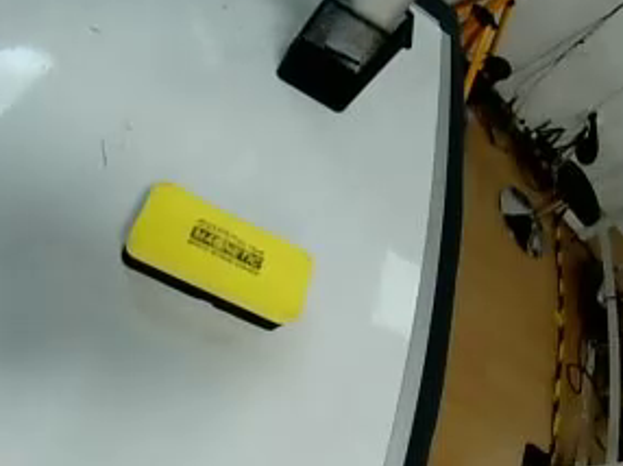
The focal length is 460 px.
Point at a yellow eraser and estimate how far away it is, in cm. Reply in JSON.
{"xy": [184, 244], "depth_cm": 25.4}
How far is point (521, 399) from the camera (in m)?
1.550
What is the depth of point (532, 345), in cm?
168.8
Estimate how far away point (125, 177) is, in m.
0.282
